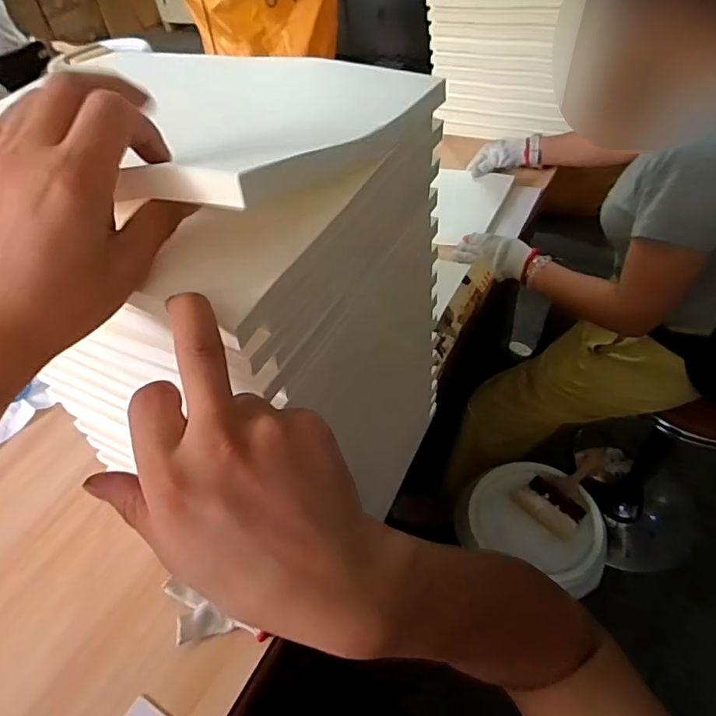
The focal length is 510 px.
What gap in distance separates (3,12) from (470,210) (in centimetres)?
231.5

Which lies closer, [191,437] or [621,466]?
[191,437]

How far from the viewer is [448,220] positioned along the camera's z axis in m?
1.047

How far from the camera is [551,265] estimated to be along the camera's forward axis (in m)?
0.866

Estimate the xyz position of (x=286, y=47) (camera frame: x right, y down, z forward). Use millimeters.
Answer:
(-335, -1444, 2386)

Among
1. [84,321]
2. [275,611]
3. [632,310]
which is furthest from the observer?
[632,310]

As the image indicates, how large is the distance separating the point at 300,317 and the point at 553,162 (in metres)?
1.055

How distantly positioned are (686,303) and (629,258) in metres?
0.142

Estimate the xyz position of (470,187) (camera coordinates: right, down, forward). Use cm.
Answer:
(23.6, -35.7, 107.5)

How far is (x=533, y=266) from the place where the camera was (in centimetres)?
88.3

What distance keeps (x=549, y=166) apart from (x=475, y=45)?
32.2 cm

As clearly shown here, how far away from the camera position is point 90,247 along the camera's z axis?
242mm

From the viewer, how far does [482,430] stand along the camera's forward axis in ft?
3.970

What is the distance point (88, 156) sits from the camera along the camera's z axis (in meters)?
0.231

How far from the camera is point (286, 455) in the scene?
0.220m

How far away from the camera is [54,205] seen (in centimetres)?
22.7

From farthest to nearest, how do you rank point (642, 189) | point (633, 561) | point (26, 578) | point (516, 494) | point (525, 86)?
point (633, 561) > point (525, 86) > point (516, 494) > point (642, 189) > point (26, 578)

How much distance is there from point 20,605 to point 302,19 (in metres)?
2.525

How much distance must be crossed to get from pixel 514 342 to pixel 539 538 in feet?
3.176

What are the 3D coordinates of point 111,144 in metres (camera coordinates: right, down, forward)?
(-0.116, -0.100, 0.241)

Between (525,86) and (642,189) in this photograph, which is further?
(525,86)

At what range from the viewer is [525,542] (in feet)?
3.062

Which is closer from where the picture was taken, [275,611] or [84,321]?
[275,611]
